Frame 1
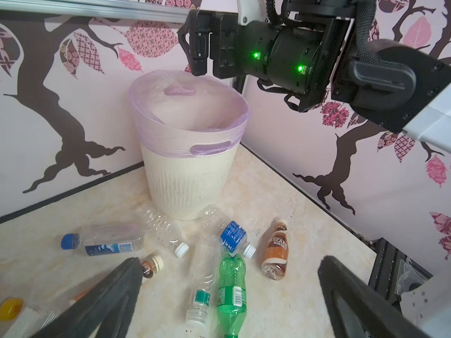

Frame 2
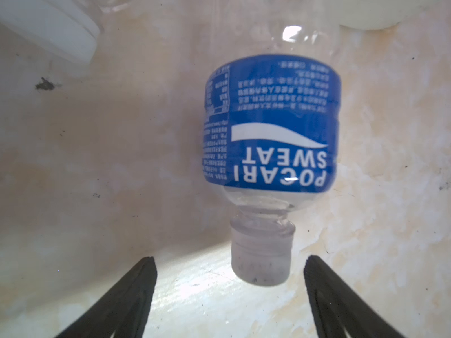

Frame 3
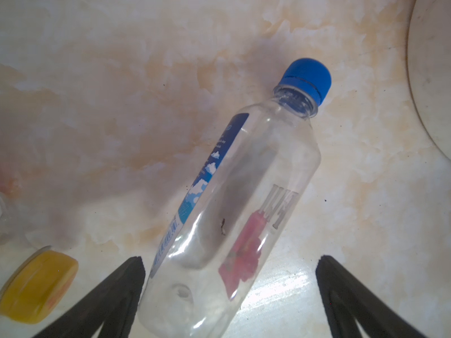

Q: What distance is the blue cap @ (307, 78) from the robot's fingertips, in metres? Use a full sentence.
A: Measured at the fingertips, my distance to the blue cap @ (307, 78) is 0.114 m.
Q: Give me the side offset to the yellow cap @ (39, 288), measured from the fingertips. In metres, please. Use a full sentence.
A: Seen from the wrist camera, the yellow cap @ (39, 288) is offset from the fingertips by 0.093 m to the left.
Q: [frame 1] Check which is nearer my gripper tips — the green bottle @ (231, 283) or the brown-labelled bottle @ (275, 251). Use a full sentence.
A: Of the green bottle @ (231, 283) and the brown-labelled bottle @ (275, 251), the one with less distance to the fingertips is the green bottle.
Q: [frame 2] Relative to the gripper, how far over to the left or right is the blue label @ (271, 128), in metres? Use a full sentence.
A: Relative to the jaws, the side-to-side position of the blue label @ (271, 128) is 0.015 m to the right.
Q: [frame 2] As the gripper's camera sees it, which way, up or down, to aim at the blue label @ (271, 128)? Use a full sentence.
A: To line up on the blue label @ (271, 128), the camera view shows the gripper should go up.
